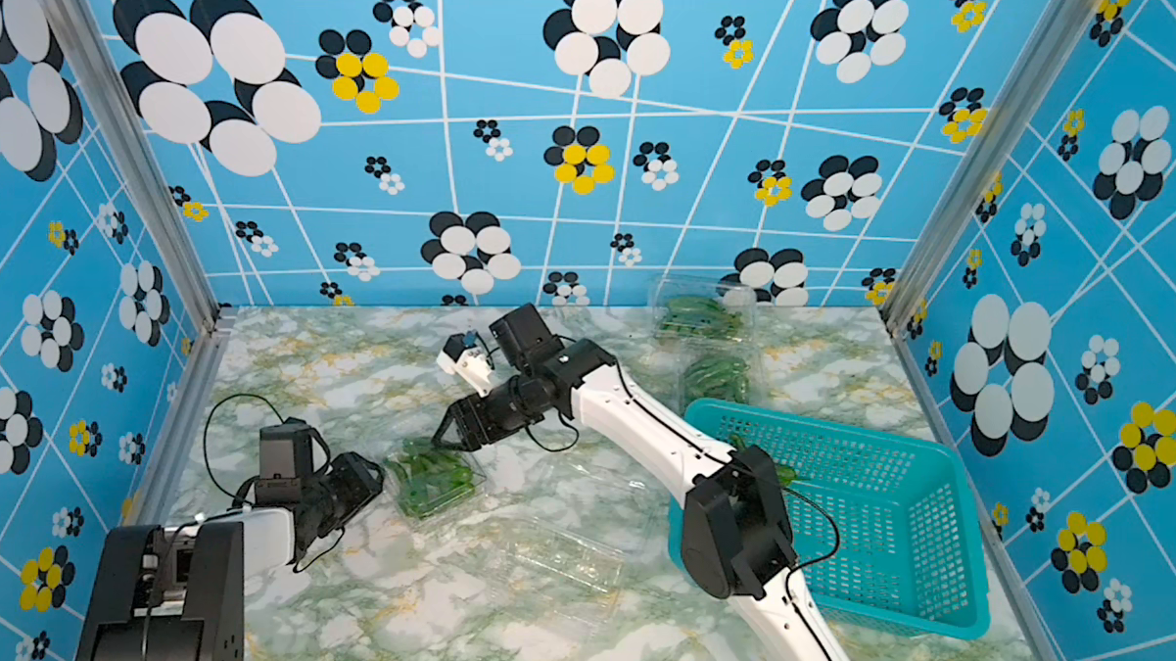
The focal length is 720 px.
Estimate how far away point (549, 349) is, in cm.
84.9
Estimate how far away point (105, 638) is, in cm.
47.9
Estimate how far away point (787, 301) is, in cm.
125.2
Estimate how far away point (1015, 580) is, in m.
0.972
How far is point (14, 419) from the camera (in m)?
0.801
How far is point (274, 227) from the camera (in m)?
1.137
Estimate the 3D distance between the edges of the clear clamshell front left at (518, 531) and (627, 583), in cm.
15.8
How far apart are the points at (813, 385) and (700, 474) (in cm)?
56.9
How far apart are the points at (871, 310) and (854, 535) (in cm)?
45.2
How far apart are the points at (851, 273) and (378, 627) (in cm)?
93.1
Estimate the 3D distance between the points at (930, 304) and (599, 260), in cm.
54.9
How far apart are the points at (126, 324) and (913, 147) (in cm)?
115.8
